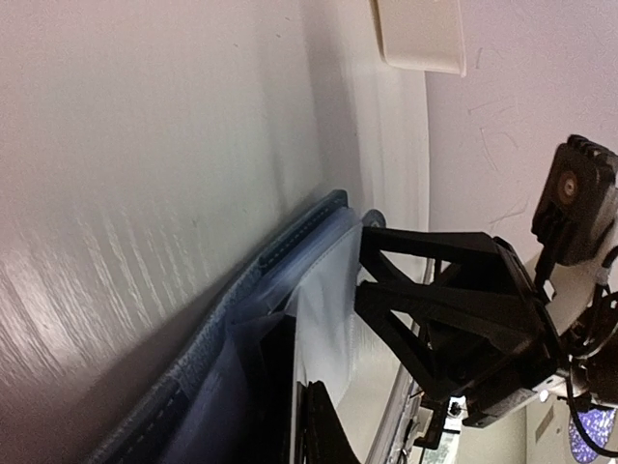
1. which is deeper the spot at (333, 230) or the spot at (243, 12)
the spot at (333, 230)
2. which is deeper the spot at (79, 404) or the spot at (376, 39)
the spot at (376, 39)
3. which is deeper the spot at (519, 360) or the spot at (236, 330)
the spot at (519, 360)
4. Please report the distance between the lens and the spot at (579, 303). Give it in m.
approx. 0.130 metres
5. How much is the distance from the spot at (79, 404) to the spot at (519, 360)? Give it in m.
approx. 0.167 metres
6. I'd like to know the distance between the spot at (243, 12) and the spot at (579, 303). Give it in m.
approx. 0.202 metres
